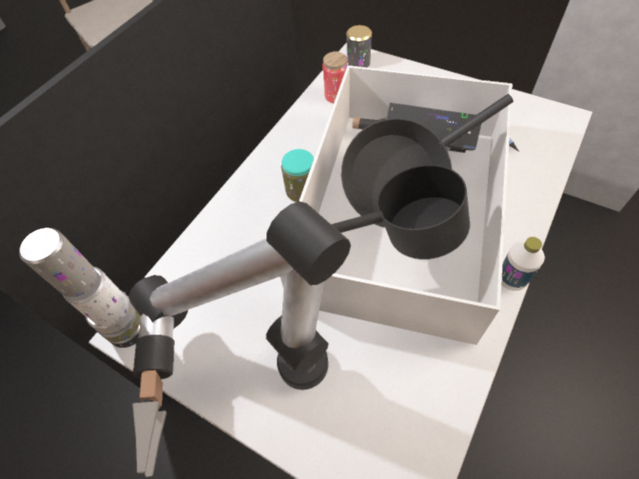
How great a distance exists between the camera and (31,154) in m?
0.916

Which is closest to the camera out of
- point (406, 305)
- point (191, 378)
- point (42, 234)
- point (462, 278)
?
point (42, 234)

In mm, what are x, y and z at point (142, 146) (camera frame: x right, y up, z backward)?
(-458, 240, -1173)

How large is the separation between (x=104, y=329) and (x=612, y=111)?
75.94 inches

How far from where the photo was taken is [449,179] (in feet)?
2.988

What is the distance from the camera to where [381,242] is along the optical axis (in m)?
1.059

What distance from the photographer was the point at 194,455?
1.653m

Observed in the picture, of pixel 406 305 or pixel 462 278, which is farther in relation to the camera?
pixel 462 278

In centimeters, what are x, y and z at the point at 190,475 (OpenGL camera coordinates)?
(-45.8, -84.1, -161.7)

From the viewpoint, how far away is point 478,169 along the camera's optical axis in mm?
1163

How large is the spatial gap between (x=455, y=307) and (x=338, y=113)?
1.867 ft

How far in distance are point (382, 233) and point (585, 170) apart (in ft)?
4.780

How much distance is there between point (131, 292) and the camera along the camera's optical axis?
0.840 metres

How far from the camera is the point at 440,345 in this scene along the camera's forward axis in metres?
0.920

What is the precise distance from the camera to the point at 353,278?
2.700 feet

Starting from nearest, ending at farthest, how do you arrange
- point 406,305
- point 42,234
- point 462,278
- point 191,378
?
point 42,234 < point 406,305 < point 191,378 < point 462,278

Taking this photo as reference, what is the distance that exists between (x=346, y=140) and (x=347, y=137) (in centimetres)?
1.1

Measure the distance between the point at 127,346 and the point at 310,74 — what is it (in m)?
2.265

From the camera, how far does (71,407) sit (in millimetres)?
1774

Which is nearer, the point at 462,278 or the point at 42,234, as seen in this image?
the point at 42,234

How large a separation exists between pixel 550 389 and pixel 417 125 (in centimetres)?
126.6

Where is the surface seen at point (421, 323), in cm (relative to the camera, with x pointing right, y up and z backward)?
(20.2, -16.6, -89.9)
